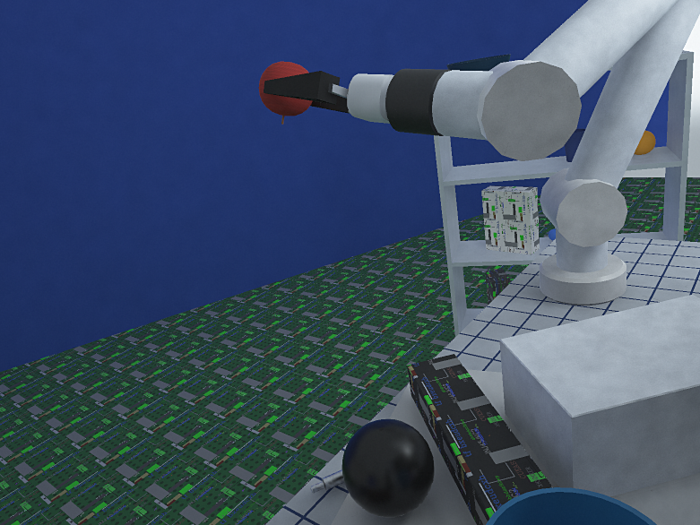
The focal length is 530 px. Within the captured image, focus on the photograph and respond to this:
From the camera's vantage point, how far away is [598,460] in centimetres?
35.8

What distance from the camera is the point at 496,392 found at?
502mm

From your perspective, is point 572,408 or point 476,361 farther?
point 476,361

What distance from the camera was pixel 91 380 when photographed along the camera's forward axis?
2.639m

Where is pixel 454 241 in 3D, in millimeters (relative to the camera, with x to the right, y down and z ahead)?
(365, -73, 1857)

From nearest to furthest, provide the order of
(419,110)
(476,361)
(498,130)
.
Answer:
(498,130), (419,110), (476,361)

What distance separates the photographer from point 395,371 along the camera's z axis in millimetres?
2267

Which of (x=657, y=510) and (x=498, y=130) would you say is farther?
(x=498, y=130)

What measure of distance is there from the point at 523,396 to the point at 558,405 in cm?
6.1

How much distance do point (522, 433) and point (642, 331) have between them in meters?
0.124

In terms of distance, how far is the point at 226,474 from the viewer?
184.1 cm

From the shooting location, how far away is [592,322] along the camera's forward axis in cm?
44.4

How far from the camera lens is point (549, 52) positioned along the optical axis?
44.4 cm

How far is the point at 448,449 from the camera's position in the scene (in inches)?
15.91

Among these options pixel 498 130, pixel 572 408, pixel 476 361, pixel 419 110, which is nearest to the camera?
pixel 572 408

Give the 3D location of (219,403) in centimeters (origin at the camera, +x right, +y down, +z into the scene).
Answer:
(-55.3, 59.7, 225.9)

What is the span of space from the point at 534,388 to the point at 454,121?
234 mm

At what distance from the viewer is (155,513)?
172.2 centimetres

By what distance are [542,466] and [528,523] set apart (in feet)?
0.477

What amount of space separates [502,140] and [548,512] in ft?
0.901

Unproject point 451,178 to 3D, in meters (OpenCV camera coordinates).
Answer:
(0.324, -0.268, 1.708)

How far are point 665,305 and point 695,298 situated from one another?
0.027 m
